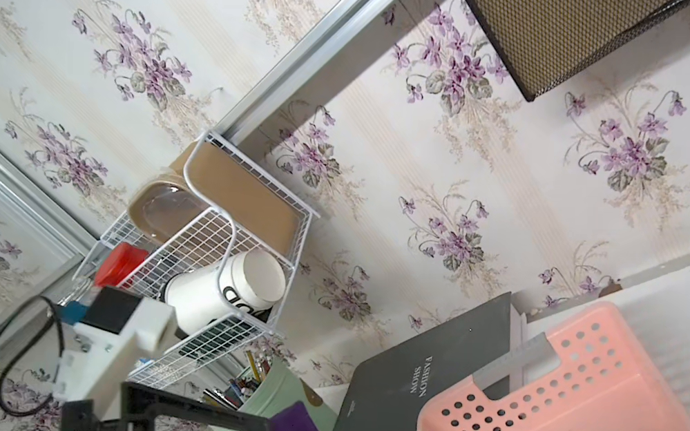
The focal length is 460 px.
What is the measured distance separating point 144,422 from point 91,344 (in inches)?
3.12

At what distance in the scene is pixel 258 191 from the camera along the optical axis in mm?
613

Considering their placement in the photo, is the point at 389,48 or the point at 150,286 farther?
the point at 150,286

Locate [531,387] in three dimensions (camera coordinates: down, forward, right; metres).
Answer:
(0.152, 0.400, 0.177)

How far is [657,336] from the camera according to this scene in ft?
1.29

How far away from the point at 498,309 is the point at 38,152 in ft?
2.30

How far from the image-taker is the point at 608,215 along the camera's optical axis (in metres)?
0.49

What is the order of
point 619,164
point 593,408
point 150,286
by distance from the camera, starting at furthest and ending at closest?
point 150,286 > point 619,164 > point 593,408

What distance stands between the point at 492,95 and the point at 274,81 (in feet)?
0.76

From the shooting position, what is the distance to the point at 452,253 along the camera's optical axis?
2.007 feet

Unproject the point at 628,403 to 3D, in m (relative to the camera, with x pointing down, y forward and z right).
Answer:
(0.154, 0.355, 0.251)

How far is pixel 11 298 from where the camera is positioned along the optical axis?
78.3 centimetres

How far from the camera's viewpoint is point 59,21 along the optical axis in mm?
682

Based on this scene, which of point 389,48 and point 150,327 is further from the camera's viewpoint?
point 389,48

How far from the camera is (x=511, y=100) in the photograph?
49.6cm

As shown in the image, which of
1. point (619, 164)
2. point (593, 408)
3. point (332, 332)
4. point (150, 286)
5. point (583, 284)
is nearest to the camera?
point (593, 408)

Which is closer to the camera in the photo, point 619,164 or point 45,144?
point 619,164

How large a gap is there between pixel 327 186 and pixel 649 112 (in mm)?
396

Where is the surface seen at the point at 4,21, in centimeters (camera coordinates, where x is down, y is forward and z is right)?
(-20.9, 71.1, -39.7)

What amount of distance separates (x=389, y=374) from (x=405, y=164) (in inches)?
10.26

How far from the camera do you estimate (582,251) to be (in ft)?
1.73

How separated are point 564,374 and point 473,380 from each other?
0.09 m

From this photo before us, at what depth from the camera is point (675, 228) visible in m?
0.47
